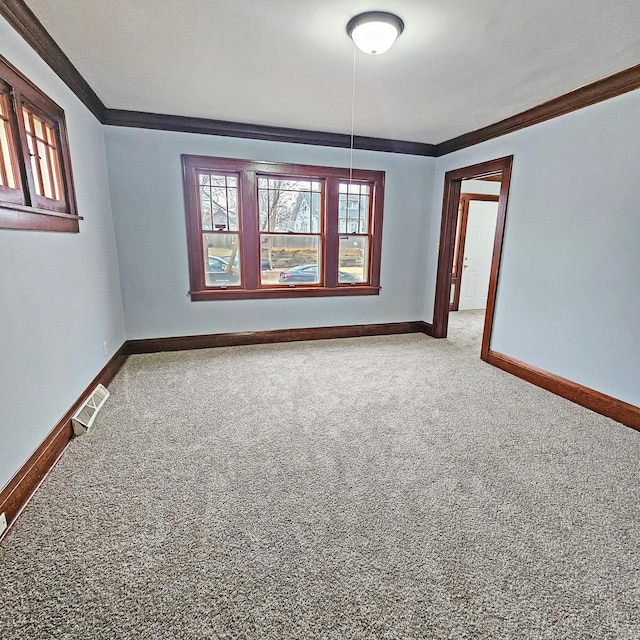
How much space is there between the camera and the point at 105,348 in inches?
126

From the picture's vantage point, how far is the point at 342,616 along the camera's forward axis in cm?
124

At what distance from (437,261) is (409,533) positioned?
12.4 ft

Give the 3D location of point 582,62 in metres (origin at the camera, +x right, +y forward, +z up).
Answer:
(1.77, 2.35, 1.73)

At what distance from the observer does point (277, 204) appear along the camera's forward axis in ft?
14.0

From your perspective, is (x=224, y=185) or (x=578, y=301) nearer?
(x=578, y=301)

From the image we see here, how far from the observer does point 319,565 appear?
1438 mm

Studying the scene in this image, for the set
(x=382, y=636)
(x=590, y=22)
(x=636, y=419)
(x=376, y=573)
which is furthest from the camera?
(x=636, y=419)

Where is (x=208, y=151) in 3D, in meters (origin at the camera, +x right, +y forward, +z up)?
(-1.21, 3.80, 1.84)

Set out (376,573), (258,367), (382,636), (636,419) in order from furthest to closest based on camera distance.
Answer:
(258,367)
(636,419)
(376,573)
(382,636)

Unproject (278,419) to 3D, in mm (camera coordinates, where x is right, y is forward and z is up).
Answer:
(-310, 2609, -744)

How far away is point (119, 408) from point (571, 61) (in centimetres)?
408

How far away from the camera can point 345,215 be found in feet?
14.9

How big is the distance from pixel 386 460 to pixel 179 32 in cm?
288

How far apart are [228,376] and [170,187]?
84.2 inches

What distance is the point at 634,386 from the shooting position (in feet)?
8.45

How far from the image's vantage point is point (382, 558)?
1476 millimetres

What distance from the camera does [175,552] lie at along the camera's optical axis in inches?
58.7

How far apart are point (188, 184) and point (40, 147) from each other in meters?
1.59

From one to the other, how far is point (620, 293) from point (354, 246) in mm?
2840

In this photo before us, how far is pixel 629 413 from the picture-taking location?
259cm

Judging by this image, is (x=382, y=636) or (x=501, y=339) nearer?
(x=382, y=636)

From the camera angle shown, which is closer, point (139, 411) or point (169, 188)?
point (139, 411)
